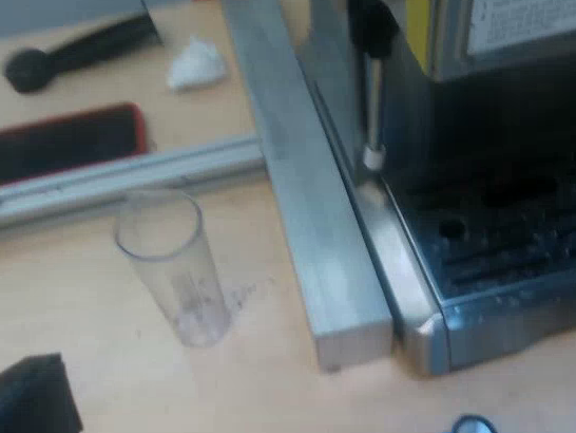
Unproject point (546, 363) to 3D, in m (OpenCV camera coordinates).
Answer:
(0.171, 0.097, 0.417)

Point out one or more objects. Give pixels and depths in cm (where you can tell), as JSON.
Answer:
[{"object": "espresso machine", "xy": [510, 240], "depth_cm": 41.2}, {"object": "dark rounded handle", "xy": [73, 52], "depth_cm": 63.8}, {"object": "red-cased phone", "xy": [59, 146], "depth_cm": 56.7}, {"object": "steam wand", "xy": [371, 92], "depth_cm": 39.1}, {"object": "metal rail", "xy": [301, 187], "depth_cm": 46.6}, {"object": "clear measuring glass", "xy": [172, 265]}]

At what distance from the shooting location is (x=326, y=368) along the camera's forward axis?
0.425m

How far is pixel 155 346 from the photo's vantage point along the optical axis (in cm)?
45.7

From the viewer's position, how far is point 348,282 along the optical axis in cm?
41.2

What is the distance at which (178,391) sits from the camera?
0.433 m

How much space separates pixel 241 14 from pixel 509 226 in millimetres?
324

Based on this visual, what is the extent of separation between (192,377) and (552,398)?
23.7 centimetres

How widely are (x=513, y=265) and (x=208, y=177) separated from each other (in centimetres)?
25.7

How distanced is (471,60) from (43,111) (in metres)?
0.480

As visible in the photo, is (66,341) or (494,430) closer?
(494,430)

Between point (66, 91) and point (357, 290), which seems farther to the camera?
point (66, 91)

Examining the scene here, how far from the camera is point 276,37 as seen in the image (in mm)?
574

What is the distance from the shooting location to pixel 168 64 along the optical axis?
650 millimetres

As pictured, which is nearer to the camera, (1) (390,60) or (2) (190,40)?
(1) (390,60)

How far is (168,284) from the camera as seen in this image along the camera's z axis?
1.259 ft

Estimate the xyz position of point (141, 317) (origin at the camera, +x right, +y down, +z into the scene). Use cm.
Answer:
(-10.7, 7.4, 47.3)

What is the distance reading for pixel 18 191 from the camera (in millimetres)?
525
